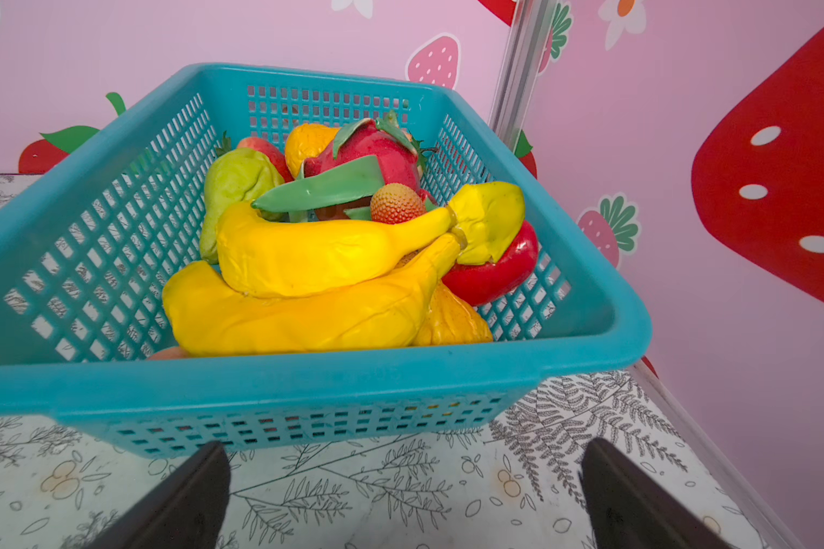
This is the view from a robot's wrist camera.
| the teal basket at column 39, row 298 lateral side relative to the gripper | left |
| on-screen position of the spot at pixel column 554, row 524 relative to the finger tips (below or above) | below |
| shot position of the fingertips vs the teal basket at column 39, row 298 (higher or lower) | lower |
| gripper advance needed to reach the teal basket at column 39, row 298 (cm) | 6.4 |
